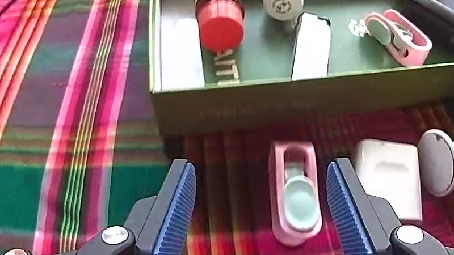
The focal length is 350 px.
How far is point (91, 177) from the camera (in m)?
0.154
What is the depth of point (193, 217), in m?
0.147
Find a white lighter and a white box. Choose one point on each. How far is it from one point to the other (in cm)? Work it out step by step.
White lighter: at (310, 53), depth ≈ 20.7 cm
White box: at (390, 174), depth ≈ 14.7 cm
Gap across the image ≈ 6.5 cm
Depth gap = 20.7 - 14.7 = 6.0 cm
Straight-line distance = √(gap across the image² + depth gap²) = √(6.5² + 6.0²) = 8.8 cm
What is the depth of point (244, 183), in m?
0.161
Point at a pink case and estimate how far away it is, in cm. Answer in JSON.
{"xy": [398, 37], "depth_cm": 21.9}
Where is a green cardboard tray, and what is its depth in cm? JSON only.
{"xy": [316, 102], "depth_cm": 17.5}
